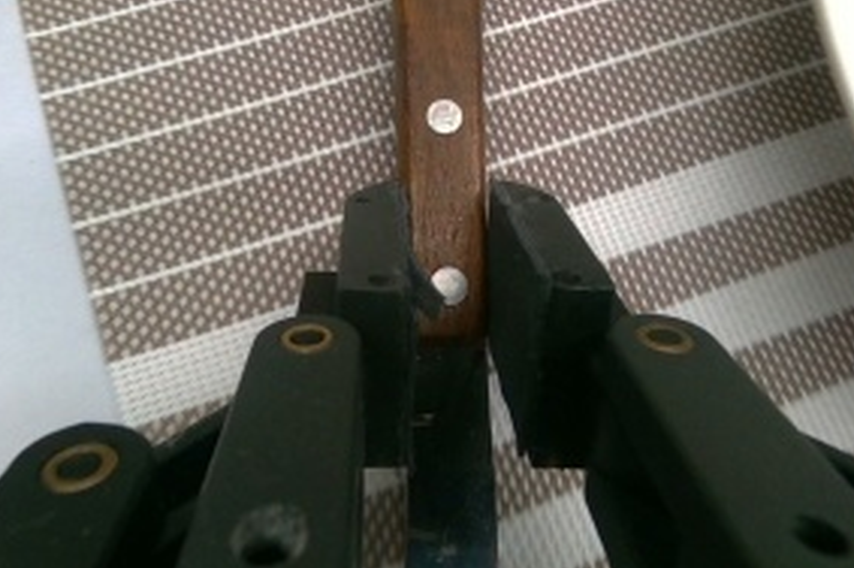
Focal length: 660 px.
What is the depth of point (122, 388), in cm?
10.8
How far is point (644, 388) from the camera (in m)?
0.062
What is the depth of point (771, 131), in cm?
12.5
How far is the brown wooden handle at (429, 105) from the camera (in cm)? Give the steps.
Physical span ≈ 1.3 cm
Edge pixels: (396, 106), (480, 104)
Apparent span = √((480 - 396)² + (106 - 104)²) = 84 px
Distance from the camera = focal length × physical span / apparent span = 660 × 1.3 / 84 = 10.2 cm
